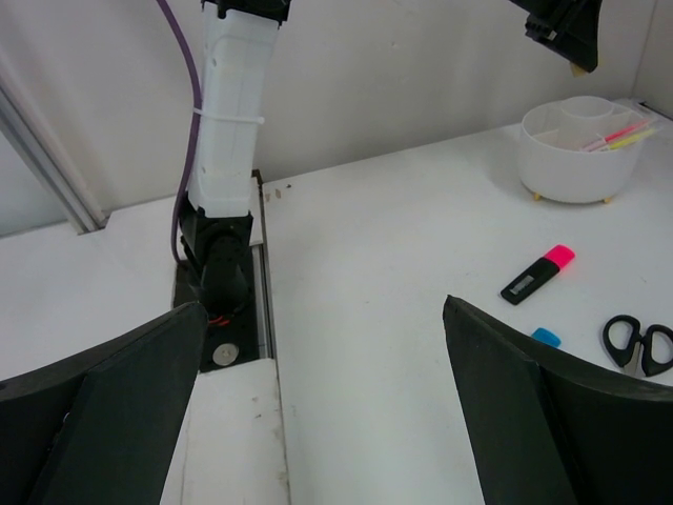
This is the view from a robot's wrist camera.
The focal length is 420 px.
If pixel rows were numbered from the bottom of the photo upward, which of the scissors at (636, 352) or the pink highlighter at (541, 273) would sit on a higher-numbered row?
=> the pink highlighter
If a right-to-left scan line sweeps across the photo, does it pass the gripper after or before the pink highlighter at (541, 273)?
=> after
